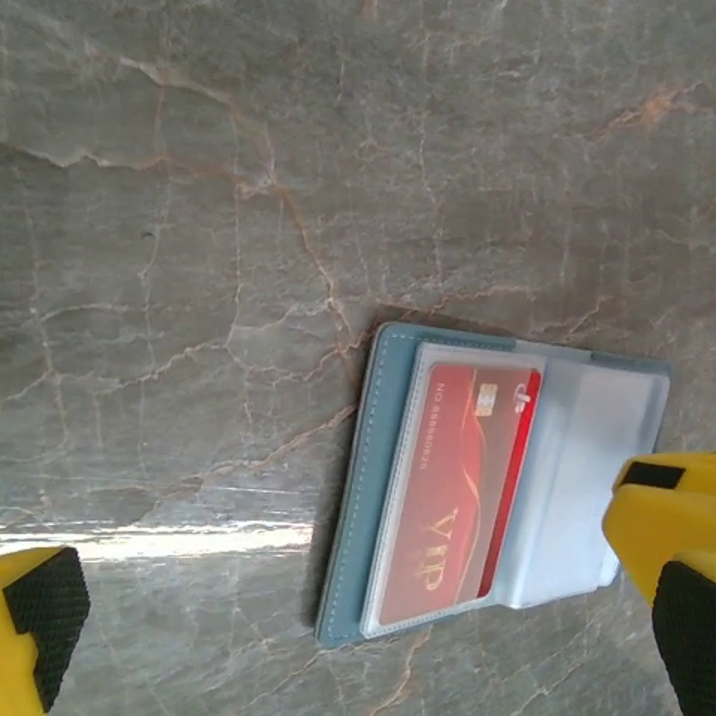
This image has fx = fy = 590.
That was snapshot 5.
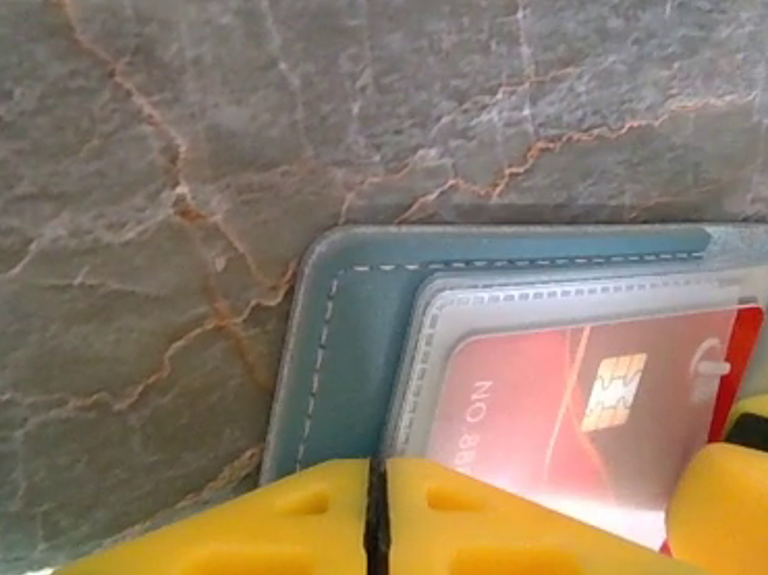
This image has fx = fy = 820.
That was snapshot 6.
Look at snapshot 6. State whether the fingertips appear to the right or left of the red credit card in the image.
left

